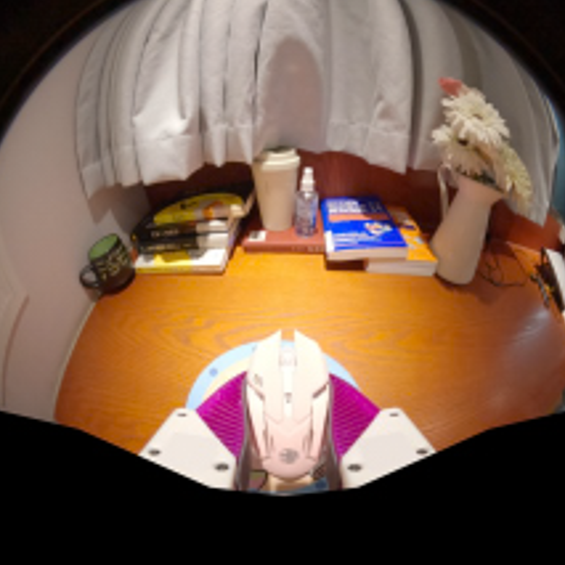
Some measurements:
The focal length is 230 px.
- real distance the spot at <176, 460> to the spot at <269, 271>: 372 millimeters
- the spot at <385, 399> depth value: 245 millimeters
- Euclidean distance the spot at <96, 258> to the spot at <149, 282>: 128 millimeters
